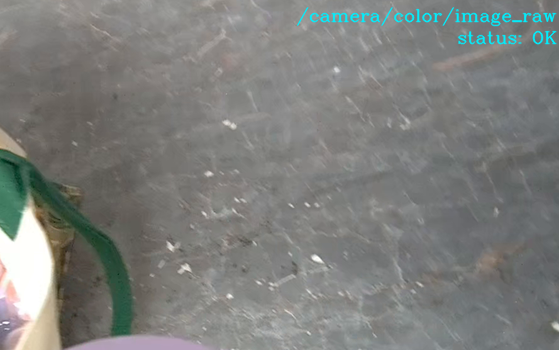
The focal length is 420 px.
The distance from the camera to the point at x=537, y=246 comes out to 0.38 meters.
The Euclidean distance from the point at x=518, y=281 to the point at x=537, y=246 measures 0.03 meters.
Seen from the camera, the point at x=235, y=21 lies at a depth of 0.49 meters.
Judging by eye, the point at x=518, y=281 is 0.37 meters from the camera.
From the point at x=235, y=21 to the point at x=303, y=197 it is 0.21 meters.
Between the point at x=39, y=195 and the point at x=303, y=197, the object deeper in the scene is the point at x=303, y=197.
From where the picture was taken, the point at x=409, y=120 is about 0.43 meters away.
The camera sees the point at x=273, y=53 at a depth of 0.47 meters.
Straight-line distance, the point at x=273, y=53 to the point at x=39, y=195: 0.31 meters.
